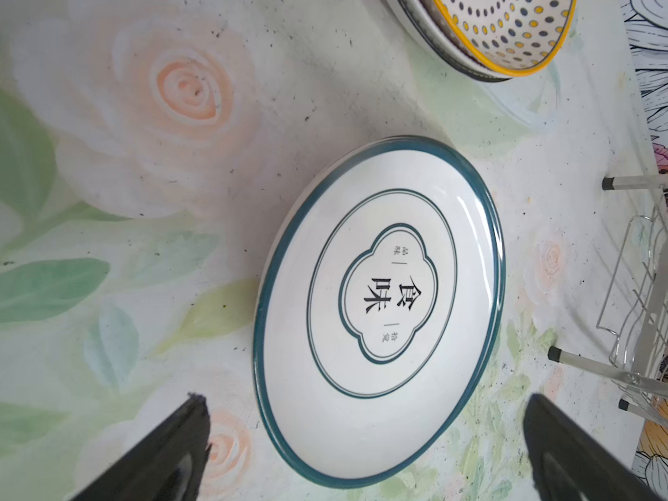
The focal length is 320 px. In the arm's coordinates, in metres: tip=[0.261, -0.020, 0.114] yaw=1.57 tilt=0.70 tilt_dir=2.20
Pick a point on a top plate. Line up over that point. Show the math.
Top plate: at (378, 306)
Where the gripper would land: (288, 344)
Offset right in the image ~ 0.059 m
Offset up in the image ~ 0.004 m
Image right, in the arm's axes = (cos(yaw), sin(yaw)) = (cos(1.57), sin(1.57)) = (0.001, 1.000)
Image up, in the arm's axes = (-sin(yaw), cos(yaw)) = (-1.000, 0.001)
Move = offset right * image right + offset up * image up = 0.059 * (0.001, 1.000) + 0.004 * (-1.000, 0.001) = (-0.004, 0.059) m
Goal = tip + move = (0.261, -0.020) + (-0.004, 0.059) = (0.257, 0.039) m
Length of the move = sqrt((-0.004)**2 + 0.059**2) = 0.059 m
Lined up to begin with (within 0.02 m)? 0.059 >= 0.02, so no
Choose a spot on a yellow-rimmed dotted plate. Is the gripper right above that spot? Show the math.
Yellow-rimmed dotted plate: at (502, 8)
Where the gripper would land: (288, 344)
Offset right in the image ~ 0.169 m
Offset up in the image ~ 0.192 m
Image right, in the arm's axes = (cos(yaw), sin(yaw)) = (cos(1.57), sin(1.57)) = (0.001, 1.000)
Image up, in the arm's axes = (-sin(yaw), cos(yaw)) = (-1.000, 0.001)
Move = offset right * image right + offset up * image up = 0.169 * (0.001, 1.000) + 0.192 * (-1.000, 0.001) = (-0.192, 0.169) m
Goal = tip + move = (0.261, -0.020) + (-0.192, 0.169) = (0.069, 0.149) m
Length of the move = sqrt((-0.192)**2 + 0.169**2) = 0.256 m
Lined up (within 0.02 m)? 0.256 >= 0.02, so no
